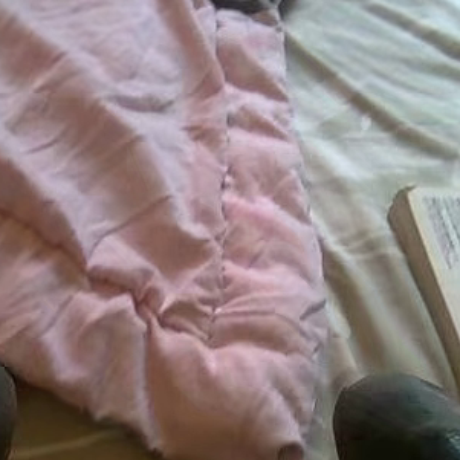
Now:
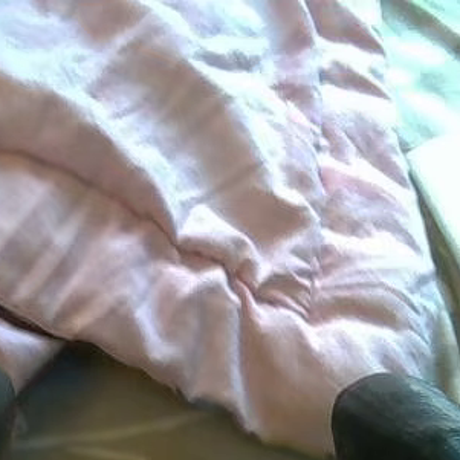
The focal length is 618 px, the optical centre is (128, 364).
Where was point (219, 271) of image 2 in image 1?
[126, 298]
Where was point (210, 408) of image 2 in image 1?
[116, 427]
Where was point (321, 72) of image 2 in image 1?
[229, 116]
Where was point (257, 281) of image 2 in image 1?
[162, 308]
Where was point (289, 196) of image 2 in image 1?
[194, 229]
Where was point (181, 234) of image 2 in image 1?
[90, 263]
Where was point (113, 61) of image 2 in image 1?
[32, 100]
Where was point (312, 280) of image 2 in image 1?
[213, 307]
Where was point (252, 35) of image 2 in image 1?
[165, 81]
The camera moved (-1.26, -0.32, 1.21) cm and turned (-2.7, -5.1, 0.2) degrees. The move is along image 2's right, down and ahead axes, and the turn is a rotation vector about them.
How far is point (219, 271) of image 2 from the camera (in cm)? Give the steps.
Same point in image 1: (126, 298)
Lens distortion: small
Without the rotation = (126, 298) rotated by (2.7, 5.1, -0.2) degrees = (181, 268)
Disparity in x = 181 − 219 = -38 px
Pixels from centre = 181 − 128 = 53 px
Depth = (focal length × move right − pixels from centre × move ahead) ÷ disparity = (618 × (-1.26) − 53 × 1.21) ÷ (-38) = (-778.68 − 64.13) ÷ (-38) = -842.81 ÷ (-38) = 22.2 cm
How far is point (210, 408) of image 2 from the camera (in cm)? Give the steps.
Same point in image 1: (116, 427)
Lens distortion: small
Without the rotation = (116, 427) rotated by (2.7, 5.1, -0.2) degrees = (171, 398)
Disparity in x = 171 − 210 = -39 px
Pixels from centre = 171 − 128 = 43 px
Depth = (focal length × move right − pixels from centre × move ahead) ÷ disparity = (618 × (-1.26) − 43 × 1.21) ÷ (-39) = (-778.68 − 52.03) ÷ (-39) = -830.71 ÷ (-39) = 21.3 cm
